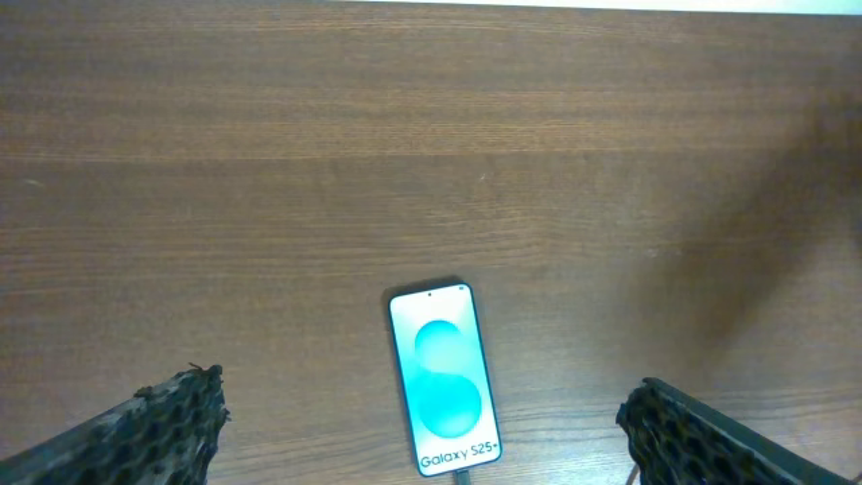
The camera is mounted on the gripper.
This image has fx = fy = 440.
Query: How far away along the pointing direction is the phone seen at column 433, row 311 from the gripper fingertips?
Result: 24.7 cm.
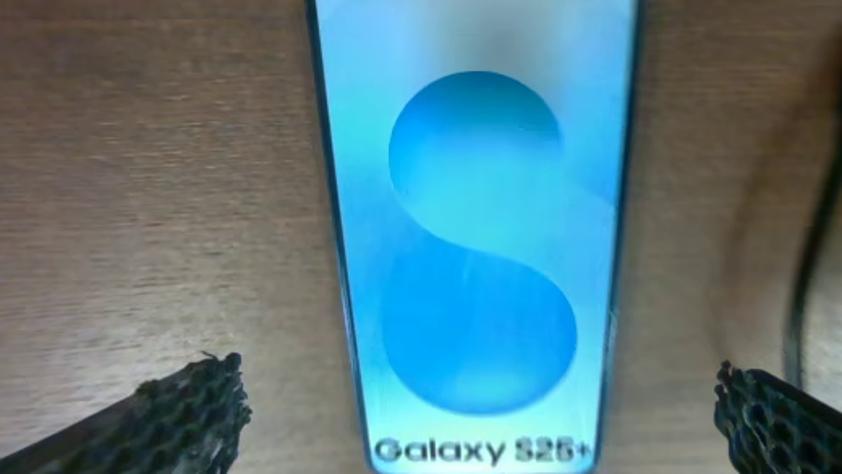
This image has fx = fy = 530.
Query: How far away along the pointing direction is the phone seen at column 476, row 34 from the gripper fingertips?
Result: 5.5 cm.
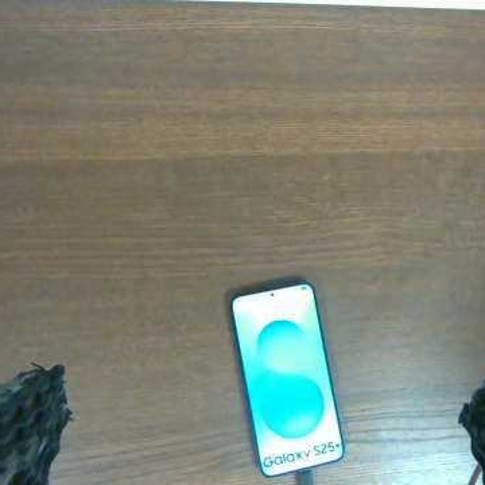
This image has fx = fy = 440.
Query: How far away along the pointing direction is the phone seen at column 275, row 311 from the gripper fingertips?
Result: 24.7 cm.
